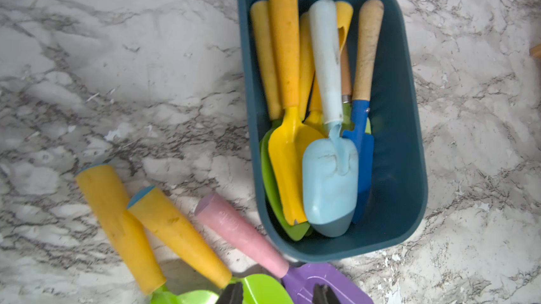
Question: Work out how much the end effector should move sideways and vertically to point at the wooden handle at (372, 8). [cm] Round it.
Answer: Translate 9 cm to the right and 13 cm up.

Question: left or right for the dark teal storage box at (395, 207)
Answer: For the dark teal storage box at (395, 207), it's right.

Question: Is the robot's tool lined up with the shovel at (216, 214), allowing 4 cm of error?
Answer: No

Question: What forward advance puts the fingertips level with the dark teal storage box at (395, 207) in cm? Round it.
Answer: Close to 12 cm.

